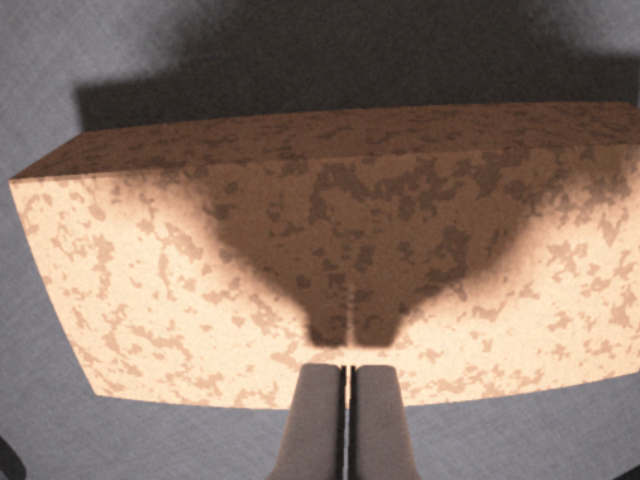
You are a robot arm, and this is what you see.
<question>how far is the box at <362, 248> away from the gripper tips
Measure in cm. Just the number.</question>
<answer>2.8</answer>
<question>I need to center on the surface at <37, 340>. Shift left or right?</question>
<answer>left</answer>
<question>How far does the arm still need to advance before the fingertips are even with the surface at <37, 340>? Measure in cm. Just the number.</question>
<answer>4.9</answer>
